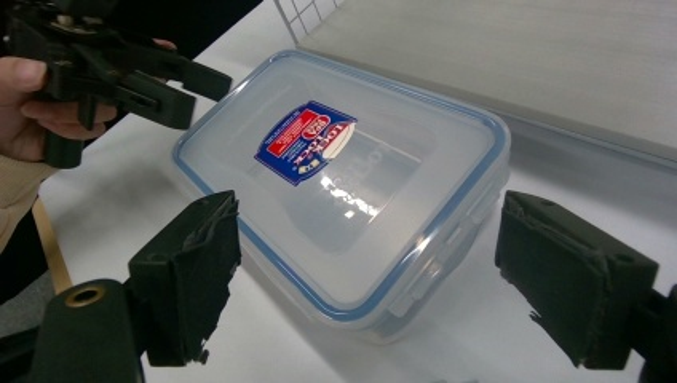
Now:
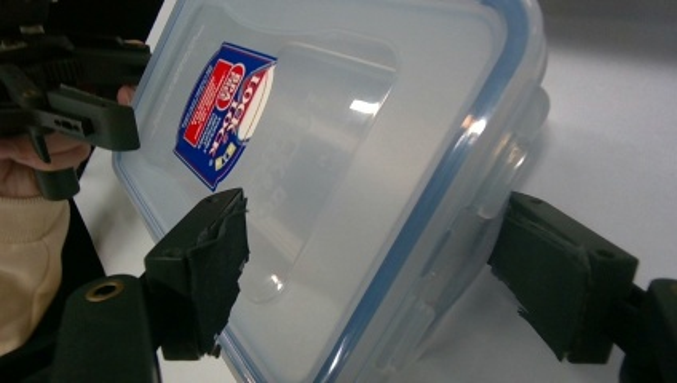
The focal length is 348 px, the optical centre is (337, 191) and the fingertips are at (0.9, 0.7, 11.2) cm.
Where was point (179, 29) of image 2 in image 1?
[264, 81]
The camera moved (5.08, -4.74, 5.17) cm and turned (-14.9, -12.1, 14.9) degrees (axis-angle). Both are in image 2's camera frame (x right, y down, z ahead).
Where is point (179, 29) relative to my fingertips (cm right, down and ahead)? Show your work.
Same point in image 1: (264, 81)
Lens distortion: small
With the camera's turn undone = (264, 81) rotated by (14.9, 12.1, -14.9) degrees = (294, -8)
Parallax in x = 294 - 179 = 115 px
Pixels from centre = 294 - 337 = -43 px
Depth = (focal length * move right - pixels from centre * move ahead) / parallax = (348 * 5.08 - (-43) * 5.17) / 115 = (1767.84 - (-222.31)) / 115 = 1990.15 / 115 = 17.3 cm
Right of the camera = (x - centre x) * depth / focal length = (179 - 337) * 17.3 / 348 = -7.9 cm
Down from the camera = (y - centre y) * depth / focal length = (29 - 191) * 17.3 / 348 = -8.1 cm
Offset = (right, down, depth) - fingertips = (-7.9, -8.1, 17.3) - (0.9, 0.7, 11.2) = (-8.8, -8.8, 6.1) cm
If I closed now, would that point be between the fingertips? no
